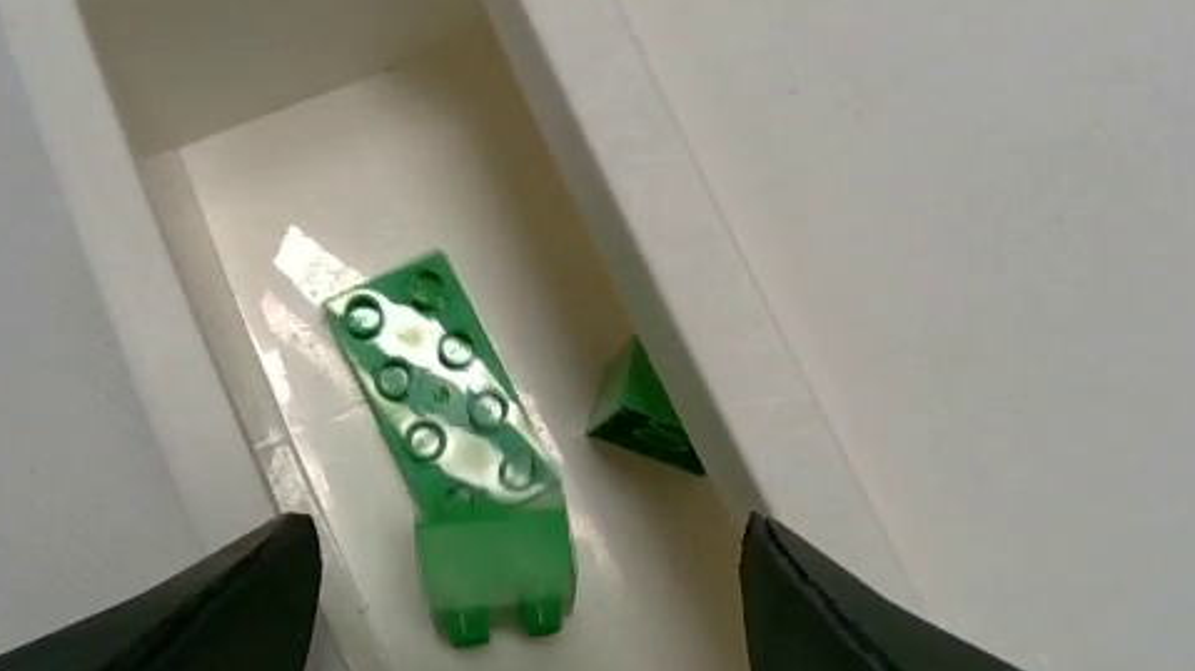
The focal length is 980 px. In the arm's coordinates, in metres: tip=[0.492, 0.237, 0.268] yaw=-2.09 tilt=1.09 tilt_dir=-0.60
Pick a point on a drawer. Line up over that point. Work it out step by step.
Drawer: pixel (148, 293)
Where the gripper would land: (492, 566)
Gap right in the image ≈ -0.063 m
Gap up in the image ≈ 0.042 m
Image right, in the arm's axes = (cos(yaw), sin(yaw)) = (cos(-2.09), sin(-2.09)) = (-0.496, -0.868)
Image up, in the arm's axes = (-sin(yaw), cos(yaw)) = (0.868, -0.496)
Move = gap right * image right + gap up * image up = -0.063 * (-0.496, -0.868) + 0.042 * (0.868, -0.496) = (0.068, 0.034) m
Target = tip + move = (0.492, 0.237) + (0.068, 0.034) = (0.560, 0.271) m
Length of the move = sqrt(0.068^2 + 0.034^2) = 0.076 m
Lined up already (within 0.02 m)? 0.076 >= 0.02, so no
